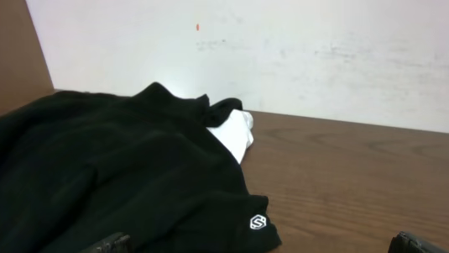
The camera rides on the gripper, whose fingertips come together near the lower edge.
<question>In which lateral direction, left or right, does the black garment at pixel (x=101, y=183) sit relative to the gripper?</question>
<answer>left</answer>
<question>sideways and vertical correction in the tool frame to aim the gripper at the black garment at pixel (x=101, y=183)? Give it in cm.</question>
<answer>left by 17.0, down by 8.4</answer>
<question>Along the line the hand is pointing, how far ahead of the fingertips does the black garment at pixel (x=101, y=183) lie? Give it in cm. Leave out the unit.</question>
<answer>16.9</answer>
